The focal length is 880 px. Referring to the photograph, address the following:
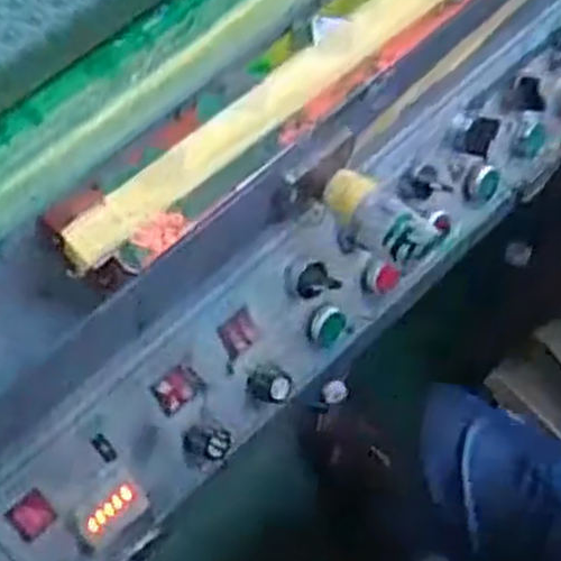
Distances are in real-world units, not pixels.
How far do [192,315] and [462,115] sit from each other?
0.820ft

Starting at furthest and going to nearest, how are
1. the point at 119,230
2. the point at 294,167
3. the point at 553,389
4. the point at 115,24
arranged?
1. the point at 553,389
2. the point at 294,167
3. the point at 115,24
4. the point at 119,230

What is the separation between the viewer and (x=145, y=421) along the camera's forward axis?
0.561 metres

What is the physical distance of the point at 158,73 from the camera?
46.7cm

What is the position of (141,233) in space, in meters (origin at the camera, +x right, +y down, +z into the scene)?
(-0.069, -0.023, 0.433)

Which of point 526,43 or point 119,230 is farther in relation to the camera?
point 526,43

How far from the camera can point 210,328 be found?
57.5cm

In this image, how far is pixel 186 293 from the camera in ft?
1.816

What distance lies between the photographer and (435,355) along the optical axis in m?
1.211

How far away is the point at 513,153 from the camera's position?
702mm

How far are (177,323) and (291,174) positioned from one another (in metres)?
0.117

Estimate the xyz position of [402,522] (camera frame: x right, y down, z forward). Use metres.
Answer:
(0.170, 0.342, 1.266)

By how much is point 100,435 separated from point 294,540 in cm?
75.9

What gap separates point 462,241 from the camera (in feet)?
2.386

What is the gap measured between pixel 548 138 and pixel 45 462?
46.7 centimetres

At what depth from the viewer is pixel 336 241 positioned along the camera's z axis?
0.612m

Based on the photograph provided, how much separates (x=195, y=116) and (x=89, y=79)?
60 millimetres

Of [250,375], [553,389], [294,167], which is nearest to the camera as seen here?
[294,167]

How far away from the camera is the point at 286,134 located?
46.2 cm

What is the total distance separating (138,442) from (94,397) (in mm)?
50

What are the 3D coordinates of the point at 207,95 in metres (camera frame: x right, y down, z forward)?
(-0.039, -0.098, 0.468)

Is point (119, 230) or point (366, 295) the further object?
point (366, 295)

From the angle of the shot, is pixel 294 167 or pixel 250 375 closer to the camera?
pixel 294 167
